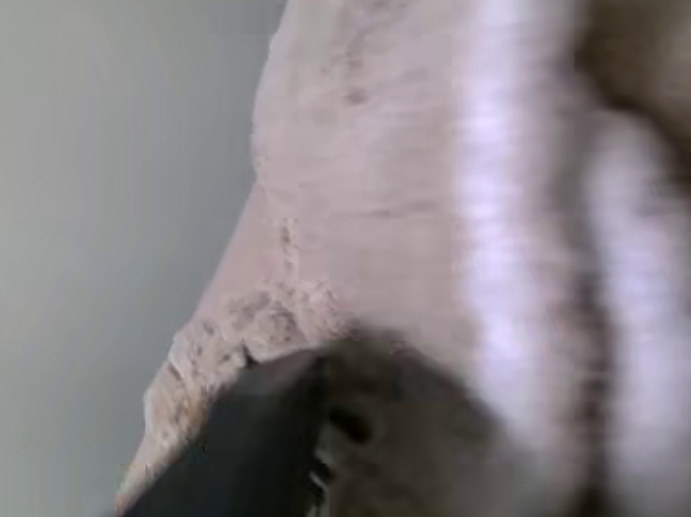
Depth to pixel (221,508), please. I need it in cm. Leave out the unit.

6.6

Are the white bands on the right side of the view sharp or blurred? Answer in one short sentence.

The white bands on the right are blurred.

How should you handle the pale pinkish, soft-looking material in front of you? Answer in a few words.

Grip gently, without tearing it.

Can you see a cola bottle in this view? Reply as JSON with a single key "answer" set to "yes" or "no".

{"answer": "no"}

